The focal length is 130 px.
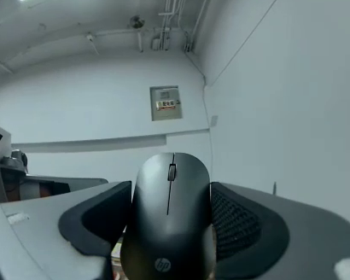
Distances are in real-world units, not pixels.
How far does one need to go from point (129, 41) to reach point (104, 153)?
6.781 feet

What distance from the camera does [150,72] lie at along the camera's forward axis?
2.05m

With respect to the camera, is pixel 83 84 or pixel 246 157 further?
pixel 83 84

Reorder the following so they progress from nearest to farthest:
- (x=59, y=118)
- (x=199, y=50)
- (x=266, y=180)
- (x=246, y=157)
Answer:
(x=266, y=180), (x=246, y=157), (x=59, y=118), (x=199, y=50)

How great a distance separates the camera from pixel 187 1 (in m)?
1.38

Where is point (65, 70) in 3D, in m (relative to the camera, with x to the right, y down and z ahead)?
(-2.115, -1.266, 1.788)

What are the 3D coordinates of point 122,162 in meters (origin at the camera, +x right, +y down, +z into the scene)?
(-0.778, 0.350, 1.859)

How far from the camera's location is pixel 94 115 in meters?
1.81

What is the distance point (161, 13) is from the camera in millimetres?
1420

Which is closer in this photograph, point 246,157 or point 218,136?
point 246,157

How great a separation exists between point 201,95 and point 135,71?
1.25 metres

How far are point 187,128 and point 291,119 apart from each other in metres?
1.40

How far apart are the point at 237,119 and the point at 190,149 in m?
0.84

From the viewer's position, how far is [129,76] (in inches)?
78.00

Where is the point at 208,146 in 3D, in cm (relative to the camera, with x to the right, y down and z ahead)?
(53.5, 10.7, 203.7)

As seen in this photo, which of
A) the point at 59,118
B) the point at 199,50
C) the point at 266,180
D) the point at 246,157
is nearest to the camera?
the point at 266,180

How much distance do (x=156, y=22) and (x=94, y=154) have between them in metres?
2.46

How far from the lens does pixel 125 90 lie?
193.7 cm

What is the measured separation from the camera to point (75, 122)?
1.74 m

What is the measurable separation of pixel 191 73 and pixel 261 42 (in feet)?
4.66

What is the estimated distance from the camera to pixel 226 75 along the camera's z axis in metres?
1.54

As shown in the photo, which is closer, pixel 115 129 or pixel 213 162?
pixel 115 129

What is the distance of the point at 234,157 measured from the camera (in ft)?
5.34
